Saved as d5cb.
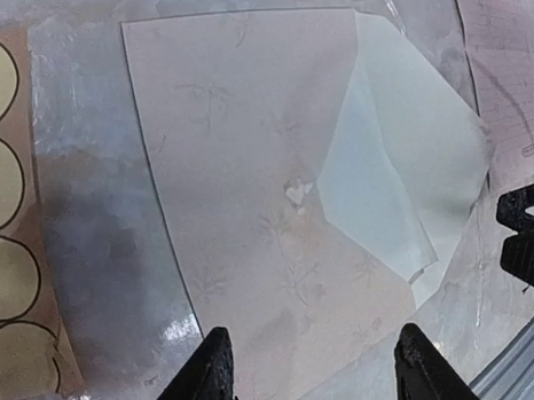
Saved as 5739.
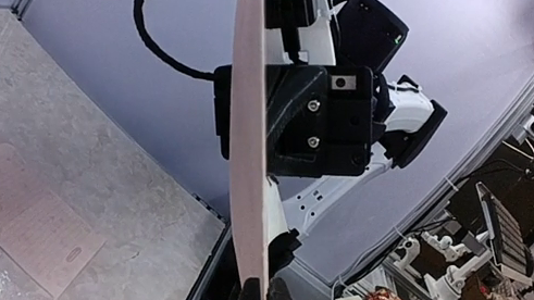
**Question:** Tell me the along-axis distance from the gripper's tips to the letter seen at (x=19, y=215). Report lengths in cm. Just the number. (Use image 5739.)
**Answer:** 24

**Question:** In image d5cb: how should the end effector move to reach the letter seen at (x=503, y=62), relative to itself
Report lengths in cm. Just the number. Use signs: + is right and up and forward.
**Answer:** (16, 1, 23)

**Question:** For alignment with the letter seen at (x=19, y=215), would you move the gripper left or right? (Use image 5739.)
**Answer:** left

